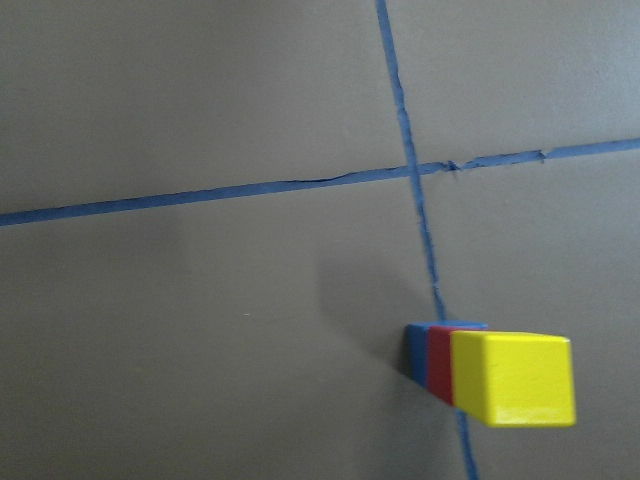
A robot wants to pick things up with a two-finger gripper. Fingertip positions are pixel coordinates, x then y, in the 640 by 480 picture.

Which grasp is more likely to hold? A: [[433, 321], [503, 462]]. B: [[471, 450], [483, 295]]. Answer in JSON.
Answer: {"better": "B", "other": "slips"}

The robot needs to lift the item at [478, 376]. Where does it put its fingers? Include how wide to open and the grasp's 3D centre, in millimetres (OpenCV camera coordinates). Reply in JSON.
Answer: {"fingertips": [[488, 438], [509, 311]], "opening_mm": 72, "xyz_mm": [102, 76, 265]}

